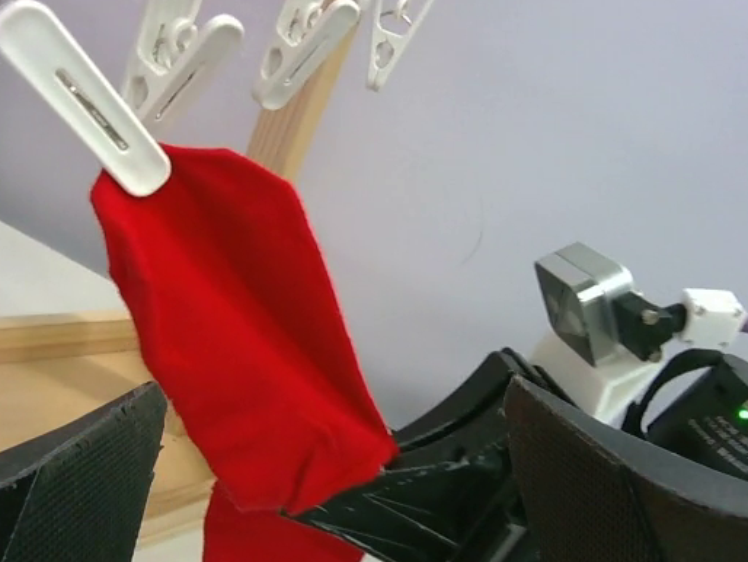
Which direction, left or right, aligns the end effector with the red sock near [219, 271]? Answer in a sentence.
The lateral correction needed for the red sock near [219, 271] is to the left.
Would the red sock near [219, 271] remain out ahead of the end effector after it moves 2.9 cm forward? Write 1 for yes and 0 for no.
1
